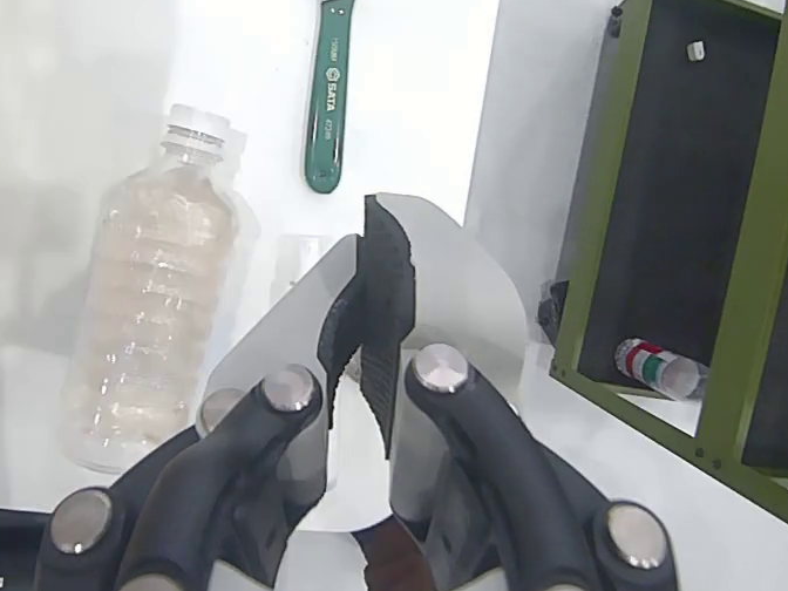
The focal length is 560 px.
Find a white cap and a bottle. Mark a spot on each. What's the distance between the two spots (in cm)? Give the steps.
White cap: at (191, 129), depth ≈ 31.6 cm
Bottle: at (165, 232), depth ≈ 32.0 cm
Gap in the image plane ≈ 6.0 cm
Depth gap = 32.0 - 31.6 = 0.4 cm
Total distance = sqrt(gap in the image plane^2 + depth gap^2) = sqrt(6.0^2 + 0.4^2) = 6.0 cm
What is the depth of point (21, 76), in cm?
30.0
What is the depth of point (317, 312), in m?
0.108
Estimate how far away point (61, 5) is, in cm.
30.0
